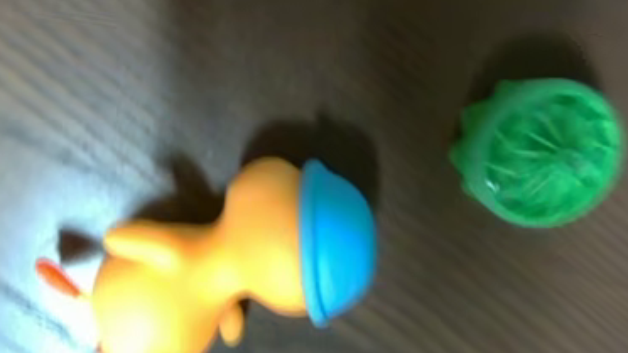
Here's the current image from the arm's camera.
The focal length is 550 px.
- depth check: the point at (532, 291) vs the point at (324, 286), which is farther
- The point at (532, 291)
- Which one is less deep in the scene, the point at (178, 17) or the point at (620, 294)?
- The point at (178, 17)
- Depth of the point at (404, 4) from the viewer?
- 207 mm
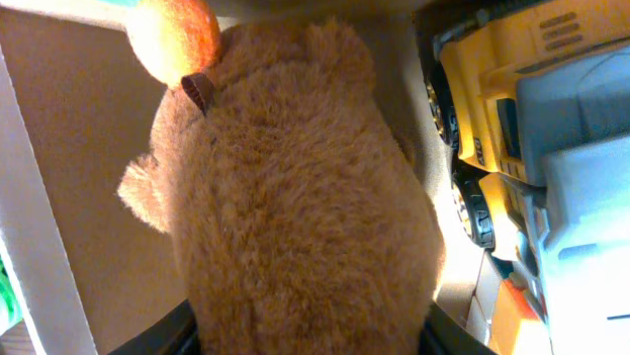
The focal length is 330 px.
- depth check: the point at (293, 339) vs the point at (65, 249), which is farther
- The point at (65, 249)
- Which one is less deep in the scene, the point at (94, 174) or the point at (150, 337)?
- The point at (150, 337)
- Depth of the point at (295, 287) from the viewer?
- 65 mm
